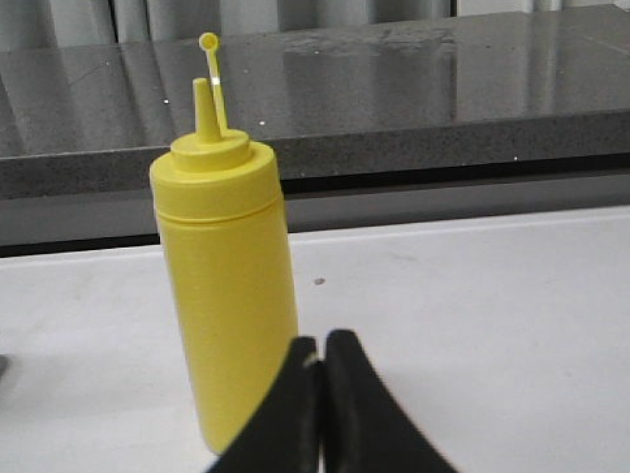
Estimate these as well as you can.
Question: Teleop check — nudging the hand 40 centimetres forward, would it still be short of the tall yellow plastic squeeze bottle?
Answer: No

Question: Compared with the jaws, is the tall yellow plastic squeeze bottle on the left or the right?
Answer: Left

